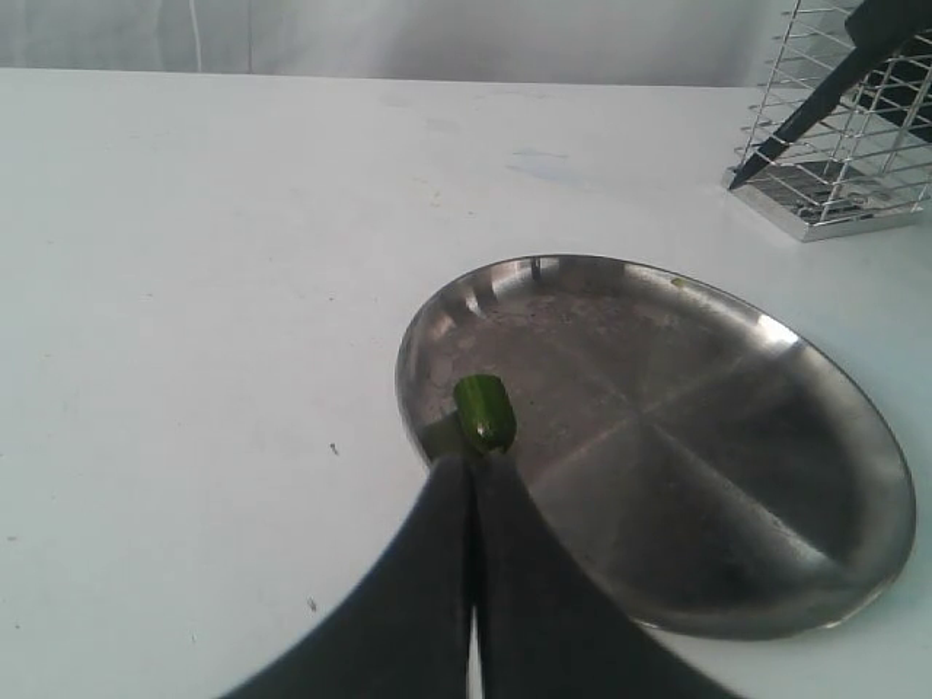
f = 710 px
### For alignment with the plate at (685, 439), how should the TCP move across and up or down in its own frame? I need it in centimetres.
right 11.0 centimetres, down 11.3 centimetres

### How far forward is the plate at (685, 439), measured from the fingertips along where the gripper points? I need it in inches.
8.6 inches

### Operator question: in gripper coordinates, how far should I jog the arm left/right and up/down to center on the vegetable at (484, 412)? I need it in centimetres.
right 0.7 centimetres, down 8.4 centimetres

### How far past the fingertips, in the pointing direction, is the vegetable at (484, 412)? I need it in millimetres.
192 millimetres

